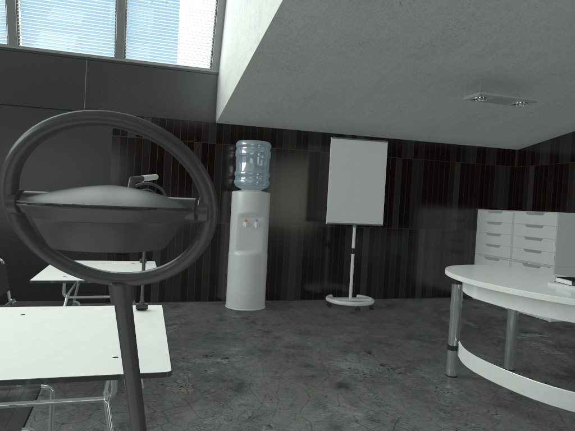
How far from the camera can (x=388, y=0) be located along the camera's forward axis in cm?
309

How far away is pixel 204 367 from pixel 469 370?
1.88 m

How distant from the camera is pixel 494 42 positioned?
3.63 metres

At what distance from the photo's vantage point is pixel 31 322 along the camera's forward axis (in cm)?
186

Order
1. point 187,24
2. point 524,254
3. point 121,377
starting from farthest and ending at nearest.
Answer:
1. point 524,254
2. point 187,24
3. point 121,377

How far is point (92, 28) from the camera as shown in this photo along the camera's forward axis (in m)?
5.07

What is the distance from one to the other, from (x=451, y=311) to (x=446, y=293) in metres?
3.19

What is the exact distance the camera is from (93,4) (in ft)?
16.4

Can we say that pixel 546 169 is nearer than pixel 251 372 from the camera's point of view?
No

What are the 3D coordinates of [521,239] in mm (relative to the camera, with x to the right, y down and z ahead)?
(2681, 273, 5695)

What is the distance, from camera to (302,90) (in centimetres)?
453

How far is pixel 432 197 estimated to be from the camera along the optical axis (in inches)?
248

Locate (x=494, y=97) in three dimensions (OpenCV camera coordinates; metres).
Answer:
(1.76, -1.00, 4.25)

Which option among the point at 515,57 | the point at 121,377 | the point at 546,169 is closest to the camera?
the point at 121,377

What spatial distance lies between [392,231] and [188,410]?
4000 millimetres

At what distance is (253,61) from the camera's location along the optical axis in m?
3.94

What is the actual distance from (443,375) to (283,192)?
114 inches

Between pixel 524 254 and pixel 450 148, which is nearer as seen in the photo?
pixel 524 254

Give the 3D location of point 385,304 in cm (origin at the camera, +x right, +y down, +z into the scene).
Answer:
(115, 105, 585)

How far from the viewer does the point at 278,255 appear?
5.75 m

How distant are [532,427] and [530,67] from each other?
279 cm

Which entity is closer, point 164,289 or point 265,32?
point 265,32

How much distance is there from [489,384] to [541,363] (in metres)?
0.77
